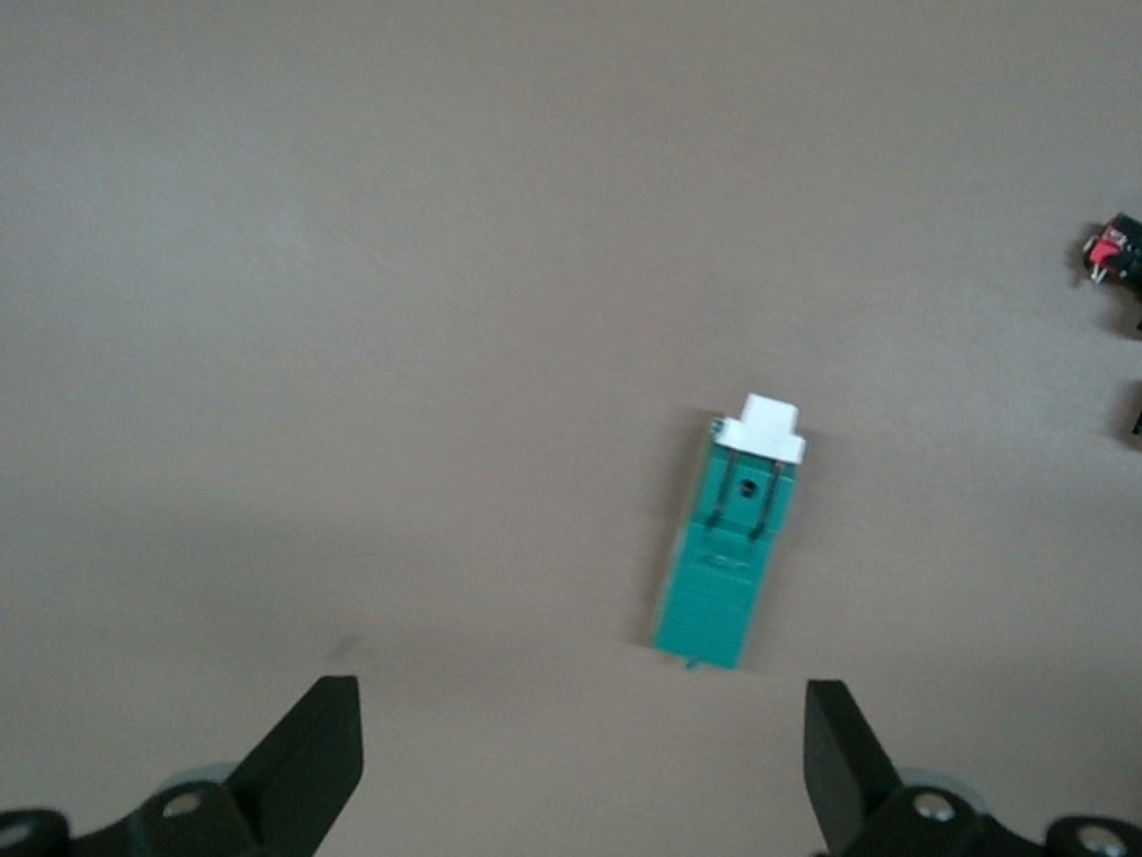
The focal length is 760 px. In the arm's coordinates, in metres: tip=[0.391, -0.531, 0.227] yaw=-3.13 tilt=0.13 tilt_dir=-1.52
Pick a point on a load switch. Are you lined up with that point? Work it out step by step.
Load switch: pixel (737, 558)
Where the gripper would land: (614, 571)
Error right in the image ≈ 0.061 m
Error up in the image ≈ 0.009 m
Image right, in the arm's axes = (cos(yaw), sin(yaw)) = (cos(-3.13), sin(-3.13)) = (-1.000, -0.012)
Image up, in the arm's axes = (-sin(yaw), cos(yaw)) = (0.012, -1.000)
Move = error right × image right + error up × image up = 0.061 × (-1.000, -0.012) + 0.009 × (0.012, -1.000) = (-0.061, -0.010) m
Target = tip + move = (0.391, -0.531) + (-0.061, -0.010) = (0.330, -0.541) m
Length of the move = √((-0.061)² + (-0.010)²) = 0.062 m
Lined up (within 0.02 m)? 0.062 ≥ 0.02, so no
